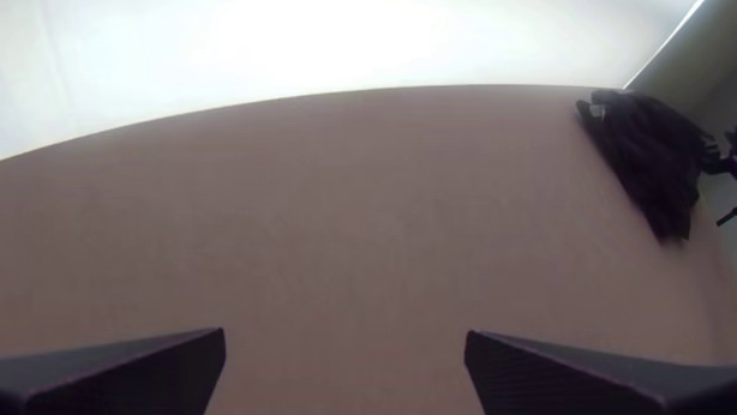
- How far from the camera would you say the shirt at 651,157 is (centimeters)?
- about 51 centimeters
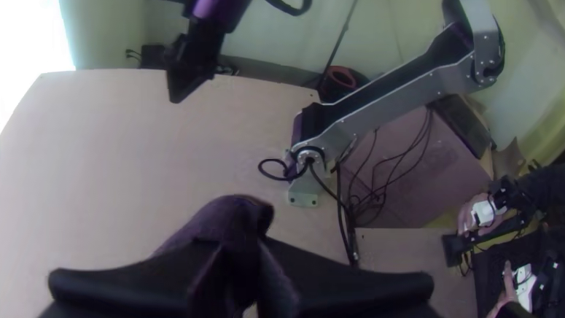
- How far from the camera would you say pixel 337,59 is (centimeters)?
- about 182 centimeters
